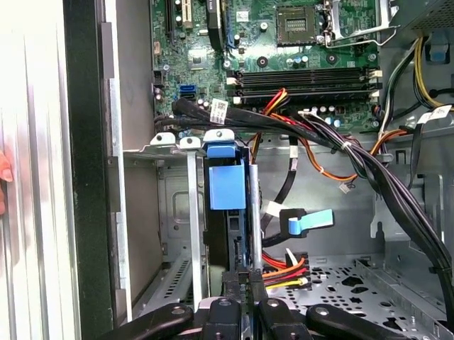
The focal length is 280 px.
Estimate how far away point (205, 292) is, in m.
0.18
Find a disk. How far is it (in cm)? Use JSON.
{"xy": [227, 184], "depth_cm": 16.8}
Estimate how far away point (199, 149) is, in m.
0.17
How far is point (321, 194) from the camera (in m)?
0.32
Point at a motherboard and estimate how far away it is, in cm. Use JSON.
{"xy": [284, 42], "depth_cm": 30.2}
